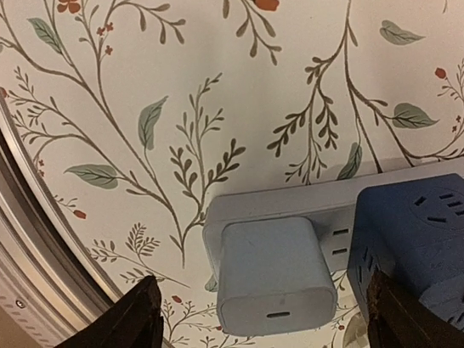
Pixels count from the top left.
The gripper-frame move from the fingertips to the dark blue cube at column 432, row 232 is 60 millimeters right, 21 millimeters up and 3 millimeters forward.
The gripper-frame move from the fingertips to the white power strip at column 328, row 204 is 30 millimeters right, 7 millimeters up and 42 millimeters forward.
